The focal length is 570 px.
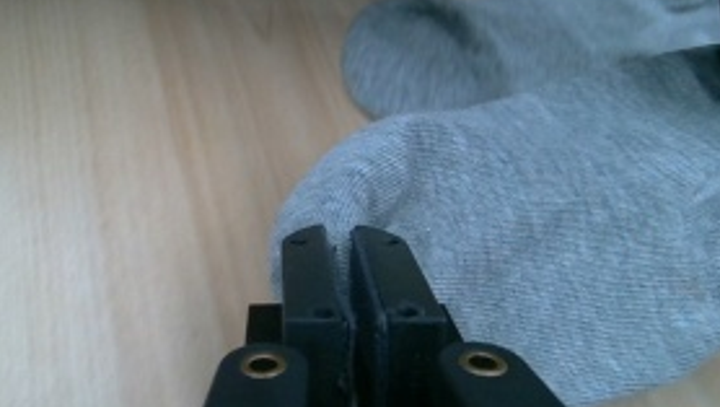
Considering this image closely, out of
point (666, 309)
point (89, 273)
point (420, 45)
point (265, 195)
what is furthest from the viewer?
point (420, 45)

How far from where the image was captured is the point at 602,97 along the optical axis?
173 millimetres

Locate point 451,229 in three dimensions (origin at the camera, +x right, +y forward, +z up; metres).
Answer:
(0.020, 0.130, -0.006)

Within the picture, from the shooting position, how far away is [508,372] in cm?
6.8

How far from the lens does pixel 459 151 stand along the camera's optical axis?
0.466 ft

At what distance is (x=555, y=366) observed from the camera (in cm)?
11.4

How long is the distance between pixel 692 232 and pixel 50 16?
0.687ft

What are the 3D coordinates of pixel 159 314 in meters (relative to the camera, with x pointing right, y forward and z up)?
(-0.053, 0.142, -0.029)

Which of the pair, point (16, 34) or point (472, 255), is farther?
point (16, 34)

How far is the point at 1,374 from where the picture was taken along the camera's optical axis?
0.406 ft

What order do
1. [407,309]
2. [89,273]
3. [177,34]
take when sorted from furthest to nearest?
[177,34] → [89,273] → [407,309]

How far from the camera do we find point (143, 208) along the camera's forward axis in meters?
0.159

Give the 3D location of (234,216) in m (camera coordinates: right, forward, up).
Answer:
(-0.038, 0.165, -0.004)

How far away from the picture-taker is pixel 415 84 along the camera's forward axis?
0.215m

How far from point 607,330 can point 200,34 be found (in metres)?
0.165

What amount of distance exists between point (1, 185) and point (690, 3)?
0.937ft

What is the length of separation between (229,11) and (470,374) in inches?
7.42

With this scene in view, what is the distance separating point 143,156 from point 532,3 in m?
0.179

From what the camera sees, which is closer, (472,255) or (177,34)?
(472,255)

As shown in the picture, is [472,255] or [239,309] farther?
[239,309]

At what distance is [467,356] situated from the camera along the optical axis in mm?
70

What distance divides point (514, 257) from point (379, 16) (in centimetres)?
13.9

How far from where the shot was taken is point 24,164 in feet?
0.518
